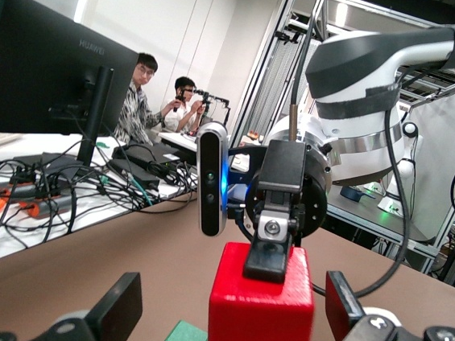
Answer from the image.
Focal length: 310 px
depth from camera for the red block at (254, 313)
Tell me briefly.
=> Around 139 mm.
Is the red block at (254, 313) to the gripper's left or to its right? Tell me briefly.
=> Right for the red block at (254, 313).
To aim straight at the red block at (254, 313), how far up or down in the tool frame should the gripper travel? Answer in a sentence.
=> You need 5 mm down.
